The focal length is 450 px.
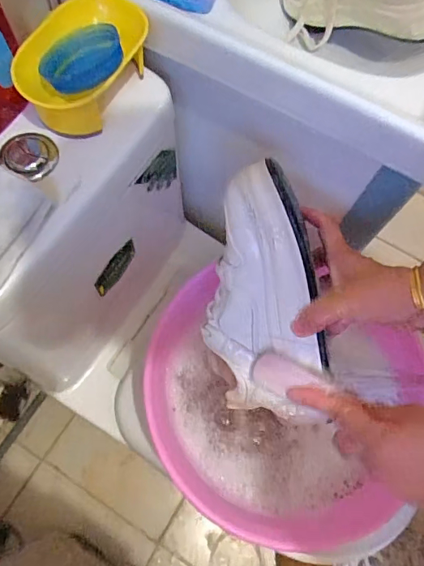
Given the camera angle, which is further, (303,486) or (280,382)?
(303,486)

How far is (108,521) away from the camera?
100.9 centimetres

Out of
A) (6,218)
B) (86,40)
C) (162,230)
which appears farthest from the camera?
(162,230)

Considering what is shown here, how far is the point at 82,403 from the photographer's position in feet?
2.181

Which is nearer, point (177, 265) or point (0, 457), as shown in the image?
point (177, 265)

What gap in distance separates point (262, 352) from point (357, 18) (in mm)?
474

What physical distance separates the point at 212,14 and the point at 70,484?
973 mm

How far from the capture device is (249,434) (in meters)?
0.556

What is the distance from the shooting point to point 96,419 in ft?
2.185

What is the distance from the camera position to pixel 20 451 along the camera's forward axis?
40.20 inches

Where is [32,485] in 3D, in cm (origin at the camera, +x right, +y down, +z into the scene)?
(-40.2, 45.0, 101.5)

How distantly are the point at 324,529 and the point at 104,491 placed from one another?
684 mm

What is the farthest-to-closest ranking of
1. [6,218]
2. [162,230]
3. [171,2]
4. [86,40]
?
[162,230] > [171,2] > [86,40] > [6,218]

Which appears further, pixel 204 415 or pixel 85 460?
pixel 85 460

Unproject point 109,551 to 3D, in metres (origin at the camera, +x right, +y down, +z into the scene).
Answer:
(-0.222, 0.573, 0.991)

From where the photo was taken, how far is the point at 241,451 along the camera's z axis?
546 mm

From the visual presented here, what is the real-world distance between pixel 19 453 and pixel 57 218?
79.7 centimetres

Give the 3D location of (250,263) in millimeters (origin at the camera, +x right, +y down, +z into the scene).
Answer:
(34, -17, 397)

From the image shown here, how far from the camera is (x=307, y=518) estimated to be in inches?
19.53

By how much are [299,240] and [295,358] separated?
11.7 centimetres

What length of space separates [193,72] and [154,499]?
90.1 centimetres

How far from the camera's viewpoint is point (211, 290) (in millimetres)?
566

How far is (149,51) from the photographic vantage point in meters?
0.488
